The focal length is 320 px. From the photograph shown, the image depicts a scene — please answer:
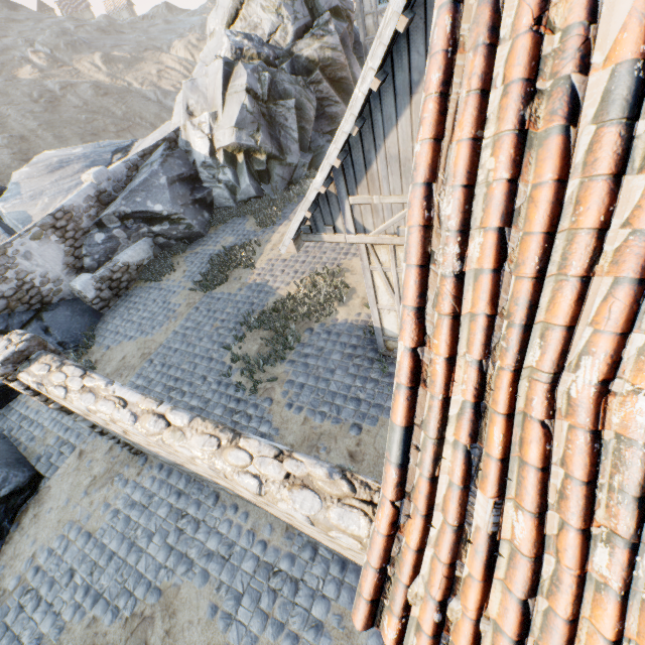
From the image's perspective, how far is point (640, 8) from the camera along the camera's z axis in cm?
127

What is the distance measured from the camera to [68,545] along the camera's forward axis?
5875mm

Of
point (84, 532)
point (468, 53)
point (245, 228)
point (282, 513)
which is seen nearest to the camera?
point (468, 53)

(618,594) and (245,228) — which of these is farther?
(245,228)

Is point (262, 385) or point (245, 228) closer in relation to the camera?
point (262, 385)

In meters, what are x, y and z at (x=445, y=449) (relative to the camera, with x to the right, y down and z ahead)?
(0.67, 0.69, 1.76)

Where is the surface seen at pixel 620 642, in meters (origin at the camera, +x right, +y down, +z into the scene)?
(1.31, 1.41, 1.42)

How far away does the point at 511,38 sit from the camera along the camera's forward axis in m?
1.51

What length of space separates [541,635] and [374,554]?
33.1 inches

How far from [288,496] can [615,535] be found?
1.98m

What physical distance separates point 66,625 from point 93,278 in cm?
889

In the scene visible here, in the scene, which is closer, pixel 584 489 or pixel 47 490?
pixel 584 489

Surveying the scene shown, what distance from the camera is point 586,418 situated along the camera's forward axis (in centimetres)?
141

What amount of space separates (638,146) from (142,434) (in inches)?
174

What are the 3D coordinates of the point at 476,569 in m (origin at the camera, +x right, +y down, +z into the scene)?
(0.80, 1.29, 1.68)

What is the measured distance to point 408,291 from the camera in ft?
5.73

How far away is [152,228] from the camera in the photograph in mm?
11945

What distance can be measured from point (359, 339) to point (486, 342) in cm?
579

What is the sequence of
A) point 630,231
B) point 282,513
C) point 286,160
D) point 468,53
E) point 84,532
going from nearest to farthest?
point 630,231 → point 468,53 → point 282,513 → point 84,532 → point 286,160

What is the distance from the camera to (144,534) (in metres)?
5.66

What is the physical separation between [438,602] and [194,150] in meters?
15.7

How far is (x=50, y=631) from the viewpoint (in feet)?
16.5

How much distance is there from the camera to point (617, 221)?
4.51 feet
